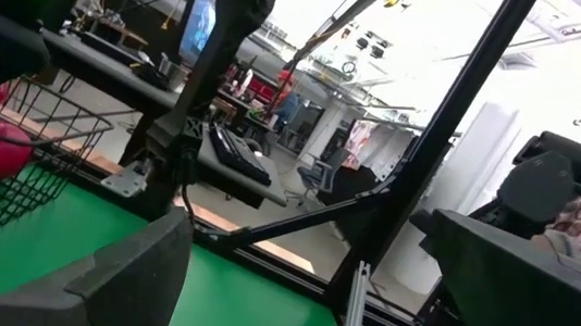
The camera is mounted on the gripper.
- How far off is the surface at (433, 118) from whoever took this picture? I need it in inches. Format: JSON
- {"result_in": 23.3}
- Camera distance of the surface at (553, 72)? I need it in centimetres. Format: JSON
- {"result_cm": 369.0}
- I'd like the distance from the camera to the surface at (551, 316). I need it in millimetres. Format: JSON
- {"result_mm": 65}
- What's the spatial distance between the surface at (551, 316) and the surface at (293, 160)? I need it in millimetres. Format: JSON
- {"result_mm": 4952}
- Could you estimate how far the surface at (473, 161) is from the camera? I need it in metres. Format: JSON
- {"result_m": 3.942}
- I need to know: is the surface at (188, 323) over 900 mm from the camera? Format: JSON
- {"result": false}
